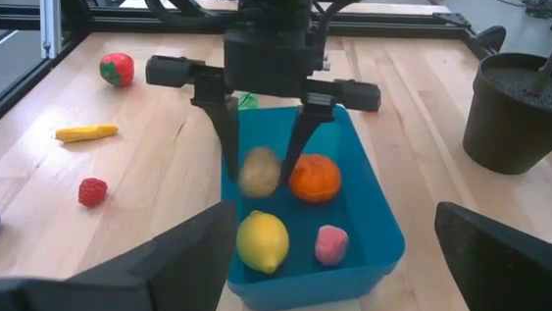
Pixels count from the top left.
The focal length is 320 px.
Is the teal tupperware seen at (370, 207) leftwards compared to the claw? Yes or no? No.
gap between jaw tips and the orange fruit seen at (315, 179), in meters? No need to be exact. 0.19 m.
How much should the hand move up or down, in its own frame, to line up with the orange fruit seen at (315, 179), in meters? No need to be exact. 0.06 m down.
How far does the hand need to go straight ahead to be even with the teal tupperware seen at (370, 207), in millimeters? 153 mm.
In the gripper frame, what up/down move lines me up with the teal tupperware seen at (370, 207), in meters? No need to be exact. 0.07 m down.
